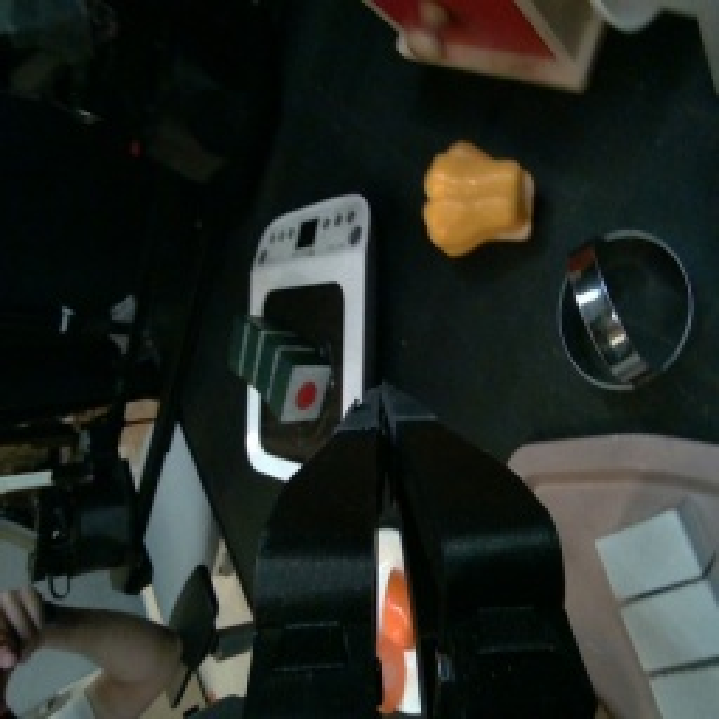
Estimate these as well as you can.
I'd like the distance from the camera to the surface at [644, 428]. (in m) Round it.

0.22 m.

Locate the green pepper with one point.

I can't answer that: there isn't a green pepper in the photo.

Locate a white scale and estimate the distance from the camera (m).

[304, 327], 0.39 m

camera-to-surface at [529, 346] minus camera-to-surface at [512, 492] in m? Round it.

0.19 m.

